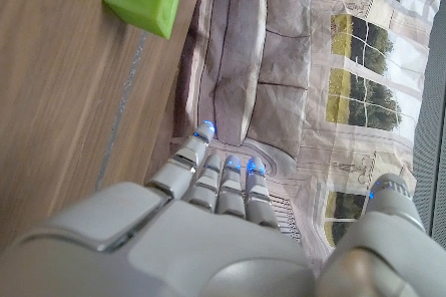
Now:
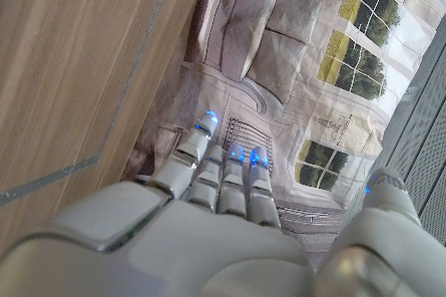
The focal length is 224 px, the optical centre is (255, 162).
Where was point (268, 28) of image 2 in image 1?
[260, 82]
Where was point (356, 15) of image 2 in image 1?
[350, 49]
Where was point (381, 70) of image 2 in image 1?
[391, 97]
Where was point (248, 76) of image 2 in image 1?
[248, 137]
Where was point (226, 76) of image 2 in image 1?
[224, 143]
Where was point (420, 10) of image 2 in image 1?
[407, 32]
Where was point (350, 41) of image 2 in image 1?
[351, 75]
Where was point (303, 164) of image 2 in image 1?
[332, 221]
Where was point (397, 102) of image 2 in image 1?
[416, 126]
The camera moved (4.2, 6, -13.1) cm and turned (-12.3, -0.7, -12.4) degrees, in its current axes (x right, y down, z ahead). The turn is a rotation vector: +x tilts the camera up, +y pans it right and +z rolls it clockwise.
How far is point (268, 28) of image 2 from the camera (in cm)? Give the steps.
Match in image 1: (260, 82)
Lens distortion: small, but non-square pixels can throw off triangulation
Depth ≈ 71.6 cm
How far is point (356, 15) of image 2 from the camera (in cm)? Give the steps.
Match in image 1: (350, 49)
Lens distortion: small, but non-square pixels can throw off triangulation
Depth ≈ 73.1 cm
